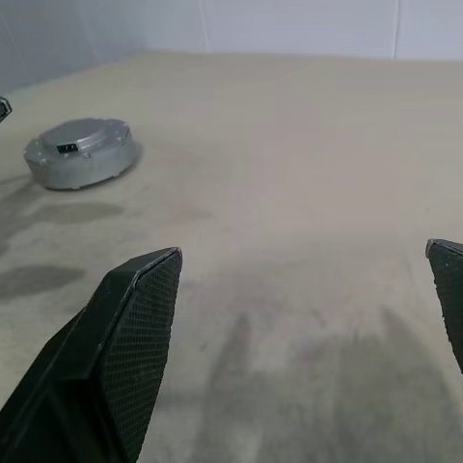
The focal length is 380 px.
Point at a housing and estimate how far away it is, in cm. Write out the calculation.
Location: (81, 159)
Edge pixels: (30, 169), (131, 136)
Apparent size = sqrt((131 - 30)**2 + (169 - 136)**2) = 106 px
Real size ~ 9.0 cm
Distance from the camera = focal length * real size / apparent size = 380 * 9.0 / 106 = 32.3 cm
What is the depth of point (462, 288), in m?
0.085
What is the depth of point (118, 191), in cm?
32.1
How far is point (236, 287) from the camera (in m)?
0.212
